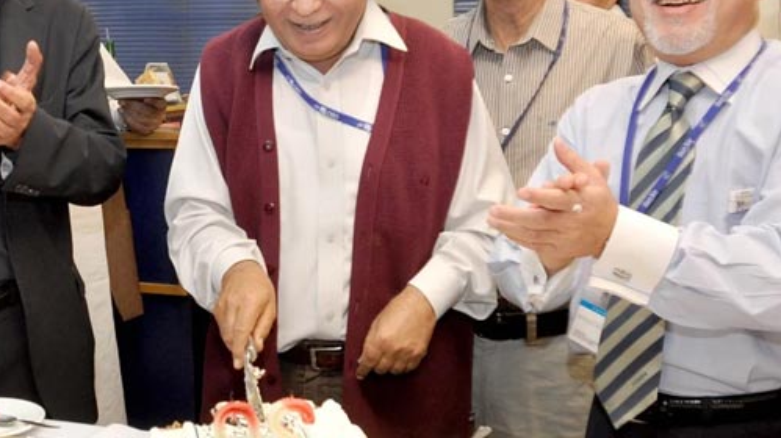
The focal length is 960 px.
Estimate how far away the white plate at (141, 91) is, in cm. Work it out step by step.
Edges: (106, 92), (177, 90)
Actual size ≈ 22.9 cm
Size in the image = √((177 − 106)² + (92 − 90)²) = 71 px
Distance = focal length × actual size / size in the image = 960 × 22.9 / 71 = 309.6 cm
